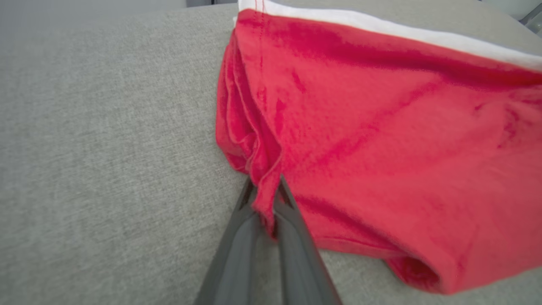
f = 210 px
The camera is separated from the garment at (381, 127) by thirteen centimetres.
The Euclidean distance from the garment at (381, 127) to pixel (421, 284) measures nine centimetres.
Of the two, pixel (184, 79) and pixel (43, 156), the one nearest the camera is pixel (43, 156).
From where the picture was taken, pixel (113, 42) is about fourteen centimetres away.
Of pixel (501, 159) and pixel (421, 284), the lower depth value goes to pixel (421, 284).
In camera coordinates, pixel (372, 10) has a depth of twenty-five centimetres.
